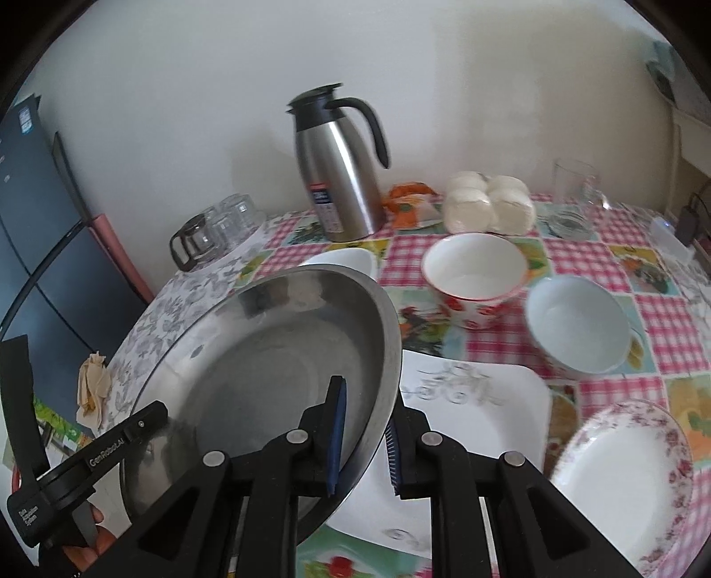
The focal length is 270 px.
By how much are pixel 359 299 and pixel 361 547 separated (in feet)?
0.643

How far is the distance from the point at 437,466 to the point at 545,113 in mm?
627

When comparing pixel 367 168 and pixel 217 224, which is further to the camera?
pixel 217 224

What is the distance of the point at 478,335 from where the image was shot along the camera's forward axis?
274 millimetres

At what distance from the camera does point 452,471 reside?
61 millimetres

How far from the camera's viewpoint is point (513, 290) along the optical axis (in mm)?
222

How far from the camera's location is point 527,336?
0.829 ft

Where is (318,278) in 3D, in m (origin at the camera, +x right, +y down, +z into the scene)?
(-0.031, -0.026, 0.200)

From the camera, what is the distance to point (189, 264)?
597 millimetres

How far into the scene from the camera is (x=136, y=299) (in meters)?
1.157

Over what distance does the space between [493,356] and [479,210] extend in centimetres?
22.1

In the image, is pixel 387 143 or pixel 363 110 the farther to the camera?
pixel 387 143

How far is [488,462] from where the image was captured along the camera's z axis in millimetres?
68

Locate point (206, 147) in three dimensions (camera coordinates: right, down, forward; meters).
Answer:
(-0.446, -0.481, 0.593)

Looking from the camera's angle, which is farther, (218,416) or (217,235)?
(217,235)

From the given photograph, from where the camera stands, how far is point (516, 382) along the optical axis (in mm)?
198

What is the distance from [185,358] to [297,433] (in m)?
0.187

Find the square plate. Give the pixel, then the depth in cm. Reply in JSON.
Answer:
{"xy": [480, 400], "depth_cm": 21.6}
